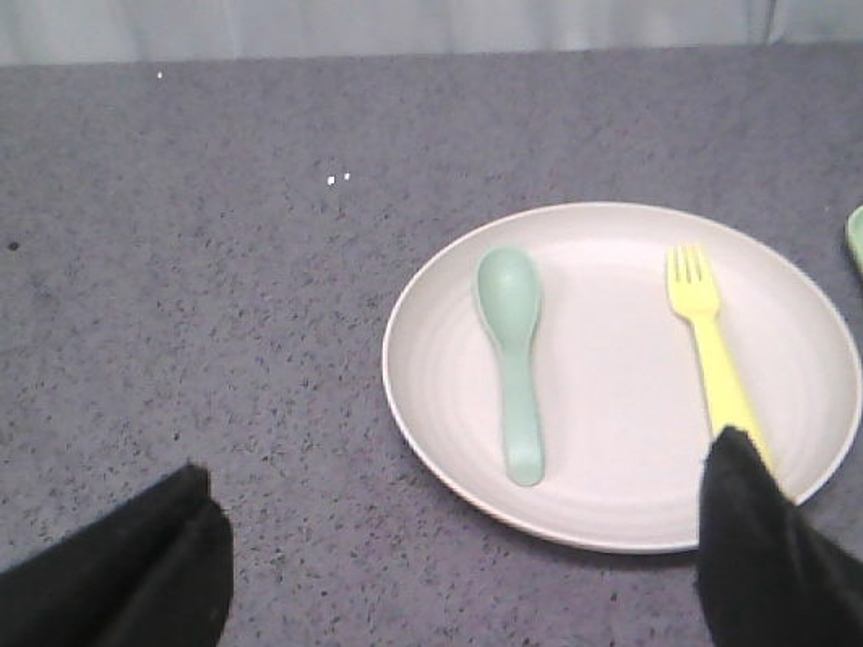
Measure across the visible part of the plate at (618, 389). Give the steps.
Actual size ~ 21.9 cm
Edge pixels: (383, 377), (860, 377)
Size in the image = 860 - 383 = 477 px
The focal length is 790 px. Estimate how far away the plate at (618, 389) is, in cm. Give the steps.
Depth = focal length * actual size / size in the image = 790 * 21.9 / 477 = 36.3 cm
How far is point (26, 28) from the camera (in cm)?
65.0
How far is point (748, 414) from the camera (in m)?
0.372
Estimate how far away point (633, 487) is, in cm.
36.2
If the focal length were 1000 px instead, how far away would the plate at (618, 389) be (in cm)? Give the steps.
Depth = focal length * actual size / size in the image = 1000 * 21.9 / 477 = 45.9 cm
